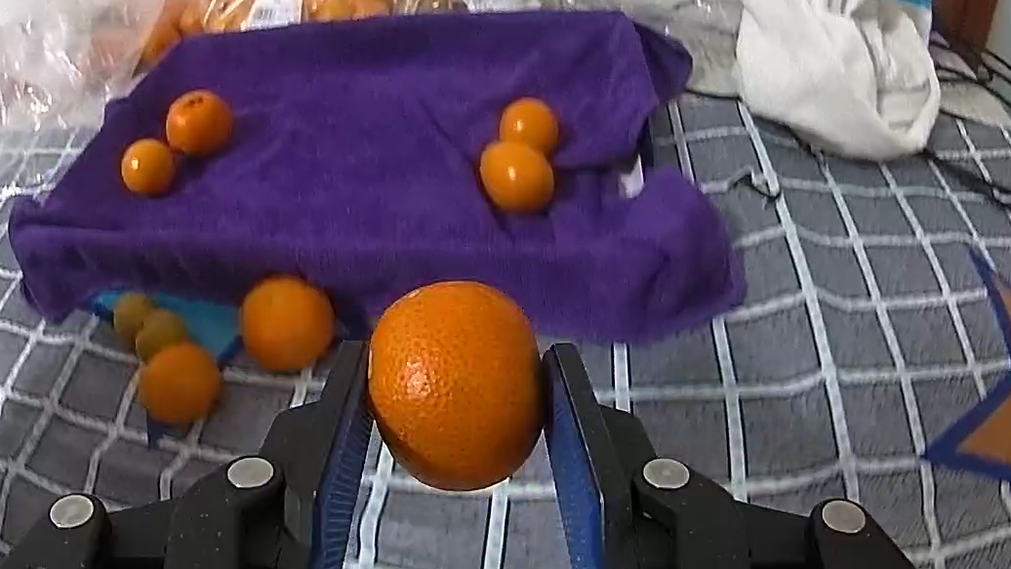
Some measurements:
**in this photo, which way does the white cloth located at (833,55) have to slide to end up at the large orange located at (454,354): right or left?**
Left

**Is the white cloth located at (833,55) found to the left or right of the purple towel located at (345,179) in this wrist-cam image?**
Right

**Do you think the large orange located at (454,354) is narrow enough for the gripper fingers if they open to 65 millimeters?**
Yep

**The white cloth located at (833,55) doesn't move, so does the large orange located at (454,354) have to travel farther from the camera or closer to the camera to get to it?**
Farther

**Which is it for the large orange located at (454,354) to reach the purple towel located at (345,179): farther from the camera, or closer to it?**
Farther

